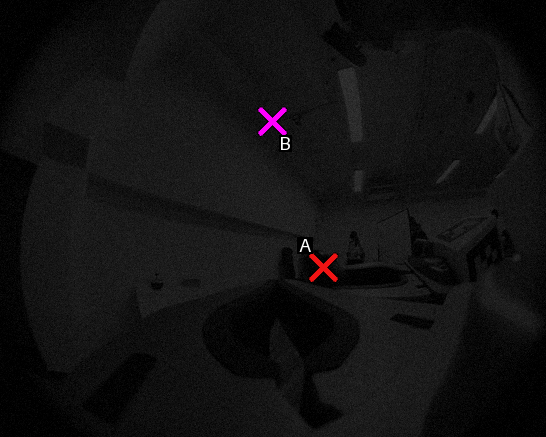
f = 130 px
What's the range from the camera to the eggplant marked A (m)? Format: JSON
{"estimate_m": 0.12}
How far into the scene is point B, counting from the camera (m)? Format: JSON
{"estimate_m": 1.88}
